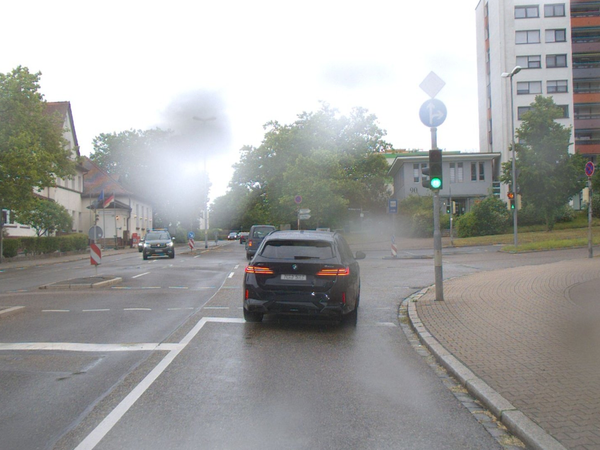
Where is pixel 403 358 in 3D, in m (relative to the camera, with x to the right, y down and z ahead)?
(1.25, 1.55, 8.15)

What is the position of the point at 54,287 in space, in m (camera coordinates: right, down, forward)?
(-6.30, 1.53, 17.25)

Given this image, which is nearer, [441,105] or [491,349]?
[491,349]

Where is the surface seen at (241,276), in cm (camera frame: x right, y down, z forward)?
(-89, 73, 1009)

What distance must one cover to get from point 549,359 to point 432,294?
8704 millimetres

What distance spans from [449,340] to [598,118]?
71266mm

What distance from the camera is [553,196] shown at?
53.8 metres

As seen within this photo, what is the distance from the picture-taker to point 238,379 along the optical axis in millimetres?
9895

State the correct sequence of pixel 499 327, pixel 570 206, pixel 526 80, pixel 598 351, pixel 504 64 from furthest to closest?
1. pixel 526 80
2. pixel 570 206
3. pixel 504 64
4. pixel 499 327
5. pixel 598 351

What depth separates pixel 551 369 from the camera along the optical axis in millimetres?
6935

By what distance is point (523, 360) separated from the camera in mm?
7522

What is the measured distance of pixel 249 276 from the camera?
10168 mm

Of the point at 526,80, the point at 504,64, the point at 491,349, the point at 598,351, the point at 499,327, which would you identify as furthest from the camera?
the point at 526,80

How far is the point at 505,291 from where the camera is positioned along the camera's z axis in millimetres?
15059

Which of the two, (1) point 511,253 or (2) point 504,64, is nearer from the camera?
(2) point 504,64

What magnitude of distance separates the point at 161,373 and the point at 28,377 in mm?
1348

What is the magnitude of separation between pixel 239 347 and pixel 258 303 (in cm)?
124

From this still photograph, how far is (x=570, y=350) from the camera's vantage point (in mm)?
7894

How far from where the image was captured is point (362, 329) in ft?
32.7

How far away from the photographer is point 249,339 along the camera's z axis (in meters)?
10.1

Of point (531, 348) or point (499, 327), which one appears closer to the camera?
point (531, 348)

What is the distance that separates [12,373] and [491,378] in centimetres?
487

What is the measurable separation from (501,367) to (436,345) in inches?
67.7
